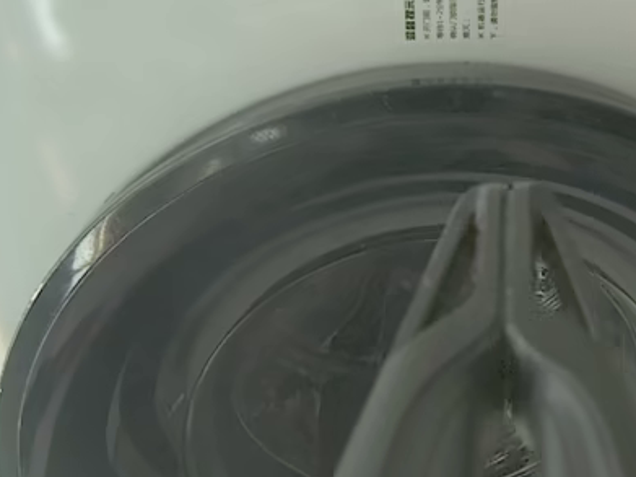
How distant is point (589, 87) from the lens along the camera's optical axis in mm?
392

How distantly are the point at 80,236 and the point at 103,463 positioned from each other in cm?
13.3

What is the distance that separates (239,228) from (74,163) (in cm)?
8.7

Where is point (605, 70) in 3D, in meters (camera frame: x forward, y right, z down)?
(0.394, 0.146, -0.087)

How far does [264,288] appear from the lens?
46.8cm

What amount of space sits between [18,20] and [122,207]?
100mm

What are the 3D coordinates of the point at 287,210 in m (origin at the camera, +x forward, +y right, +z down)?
(0.437, -0.015, -0.015)

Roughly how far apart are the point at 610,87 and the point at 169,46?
0.220 meters

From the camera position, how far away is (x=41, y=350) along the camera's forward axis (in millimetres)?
479

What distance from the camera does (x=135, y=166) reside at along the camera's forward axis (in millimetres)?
448

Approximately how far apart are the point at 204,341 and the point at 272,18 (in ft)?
0.606

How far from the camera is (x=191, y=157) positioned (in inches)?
16.82

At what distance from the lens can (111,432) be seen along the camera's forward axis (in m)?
0.500

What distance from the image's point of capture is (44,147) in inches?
17.65

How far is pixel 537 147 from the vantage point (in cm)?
39.6

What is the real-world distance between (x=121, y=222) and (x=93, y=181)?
0.086ft

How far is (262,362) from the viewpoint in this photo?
0.509m

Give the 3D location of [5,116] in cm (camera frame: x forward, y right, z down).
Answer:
(44.3, -14.7, -6.1)
